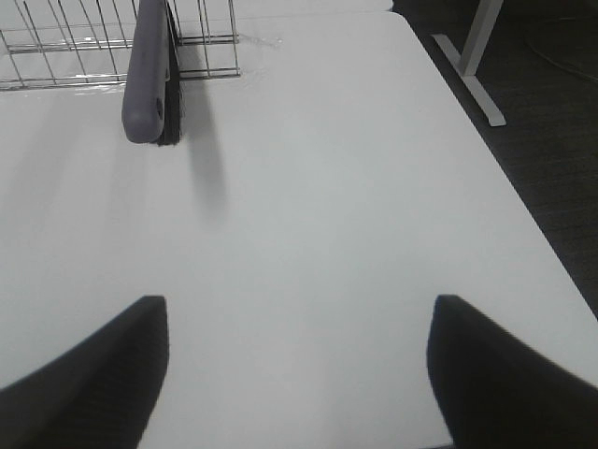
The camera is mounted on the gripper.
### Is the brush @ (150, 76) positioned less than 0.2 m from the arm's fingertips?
No

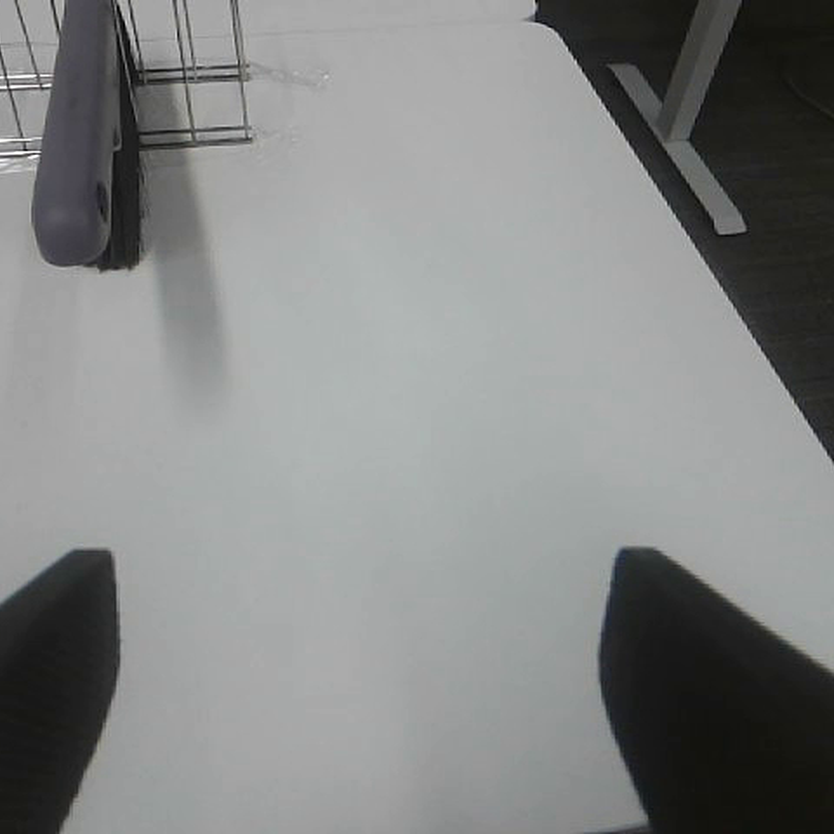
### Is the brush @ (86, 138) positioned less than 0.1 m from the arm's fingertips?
No

